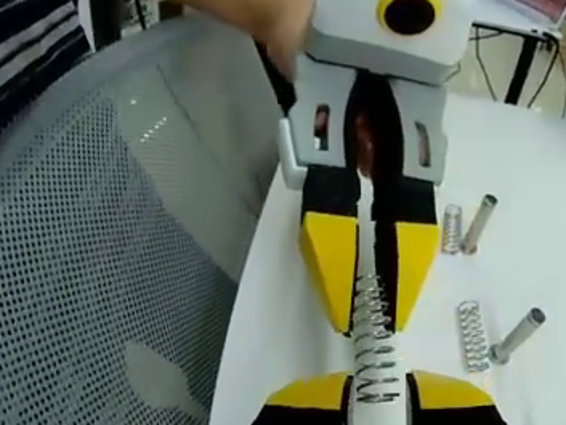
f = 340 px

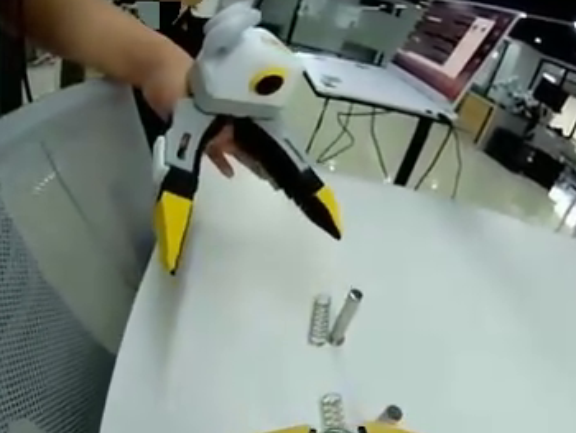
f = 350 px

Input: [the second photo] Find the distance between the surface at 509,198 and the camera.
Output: Roughly 3119mm
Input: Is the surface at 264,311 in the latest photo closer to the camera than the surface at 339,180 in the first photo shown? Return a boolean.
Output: False
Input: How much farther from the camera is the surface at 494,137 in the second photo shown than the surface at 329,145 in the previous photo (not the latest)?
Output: 3974mm
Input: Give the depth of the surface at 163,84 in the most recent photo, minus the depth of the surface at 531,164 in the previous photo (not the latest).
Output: -77mm
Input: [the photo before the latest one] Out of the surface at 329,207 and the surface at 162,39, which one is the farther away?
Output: The surface at 162,39
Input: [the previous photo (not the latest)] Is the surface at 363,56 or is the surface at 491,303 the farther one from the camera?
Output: The surface at 491,303
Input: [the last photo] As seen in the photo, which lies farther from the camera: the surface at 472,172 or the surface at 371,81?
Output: The surface at 472,172
